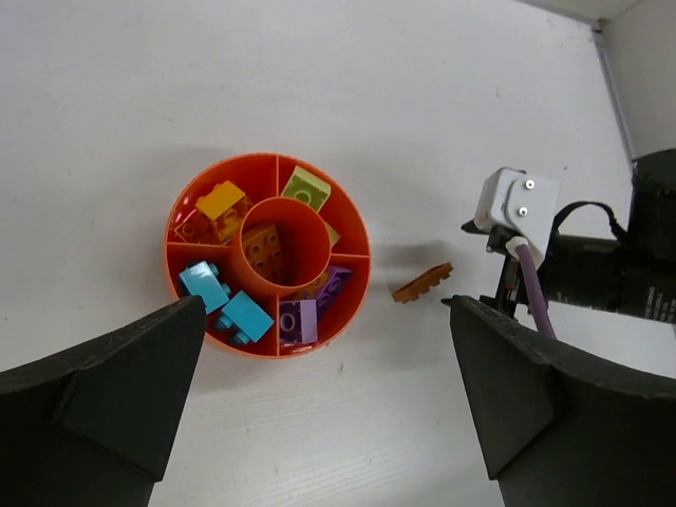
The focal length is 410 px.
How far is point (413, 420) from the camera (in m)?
0.408
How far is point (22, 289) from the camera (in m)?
0.301
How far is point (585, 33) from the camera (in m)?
0.712
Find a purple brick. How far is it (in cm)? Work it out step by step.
Position in the image: (297, 314)
Opposite edges: (297, 301), (298, 343)
Span in the image = sqrt((298 - 297)^2 + (343 - 301)^2) = 42 px
Actual span ≈ 2.9 cm
Depth = focal length * actual span / span in the image = 410 * 2.9 / 42 = 28.3 cm
